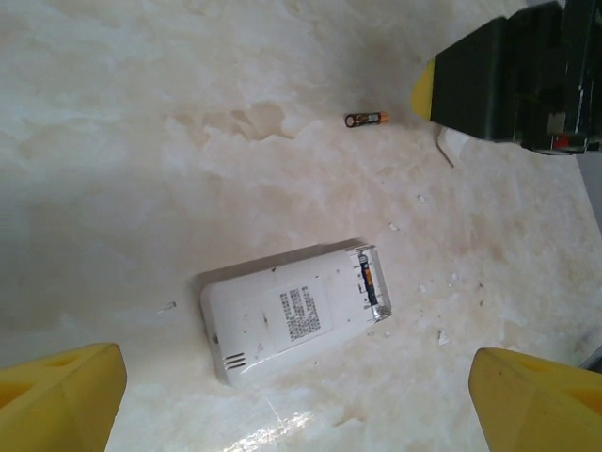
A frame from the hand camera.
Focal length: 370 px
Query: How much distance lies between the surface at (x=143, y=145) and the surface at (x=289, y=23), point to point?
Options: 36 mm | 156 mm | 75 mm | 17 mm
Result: 156 mm
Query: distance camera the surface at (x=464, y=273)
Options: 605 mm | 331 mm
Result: 331 mm
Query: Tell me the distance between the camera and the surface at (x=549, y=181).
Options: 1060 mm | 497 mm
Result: 497 mm
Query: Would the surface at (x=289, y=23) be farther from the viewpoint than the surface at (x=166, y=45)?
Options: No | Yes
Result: Yes
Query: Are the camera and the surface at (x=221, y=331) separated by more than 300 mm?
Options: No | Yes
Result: No
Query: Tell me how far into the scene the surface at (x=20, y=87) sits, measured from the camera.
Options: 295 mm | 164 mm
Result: 164 mm
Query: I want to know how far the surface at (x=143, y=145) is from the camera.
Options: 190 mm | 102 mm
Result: 190 mm
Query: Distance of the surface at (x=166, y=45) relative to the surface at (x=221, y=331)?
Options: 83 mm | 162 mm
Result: 162 mm
